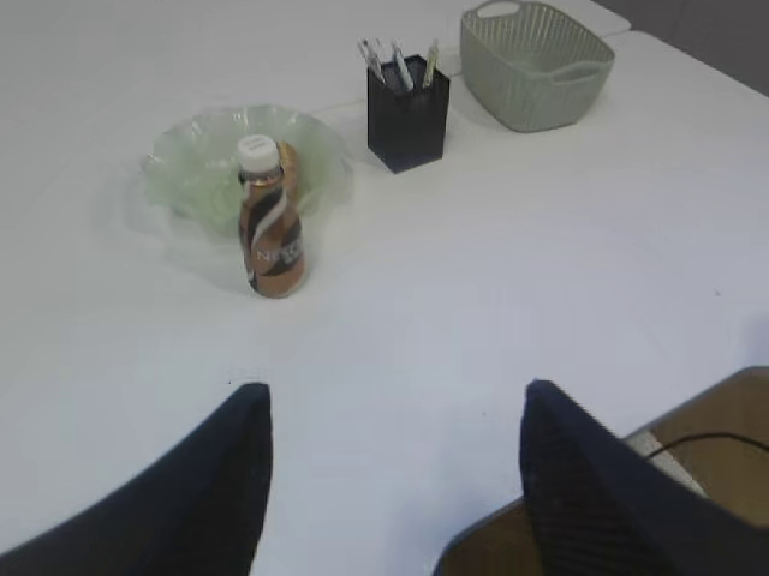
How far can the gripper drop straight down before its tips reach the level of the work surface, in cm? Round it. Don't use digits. thirty-four centimetres
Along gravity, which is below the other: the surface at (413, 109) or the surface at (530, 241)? the surface at (530, 241)
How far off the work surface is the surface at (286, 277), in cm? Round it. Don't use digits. three centimetres
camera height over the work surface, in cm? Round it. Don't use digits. forty-four centimetres
